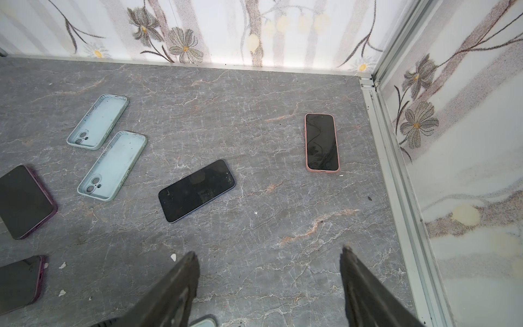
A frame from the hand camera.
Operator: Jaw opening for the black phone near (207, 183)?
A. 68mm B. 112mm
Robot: A
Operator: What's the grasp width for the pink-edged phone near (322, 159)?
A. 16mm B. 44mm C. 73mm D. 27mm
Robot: C
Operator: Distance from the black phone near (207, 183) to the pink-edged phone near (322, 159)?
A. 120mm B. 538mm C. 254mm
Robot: C
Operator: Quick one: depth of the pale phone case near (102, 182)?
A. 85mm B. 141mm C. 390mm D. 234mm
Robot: C
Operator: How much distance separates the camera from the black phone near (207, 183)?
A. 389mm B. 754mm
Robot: A
